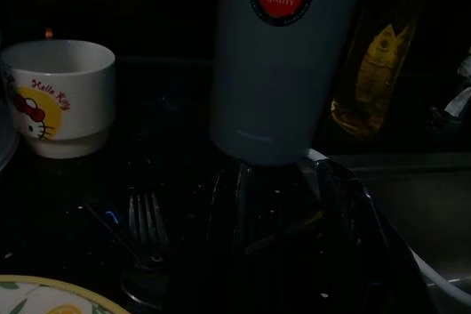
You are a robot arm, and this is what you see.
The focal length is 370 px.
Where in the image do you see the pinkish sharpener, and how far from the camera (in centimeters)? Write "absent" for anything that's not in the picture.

absent

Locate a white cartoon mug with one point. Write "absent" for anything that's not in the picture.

(58, 96)

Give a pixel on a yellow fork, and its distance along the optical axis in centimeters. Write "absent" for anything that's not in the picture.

absent

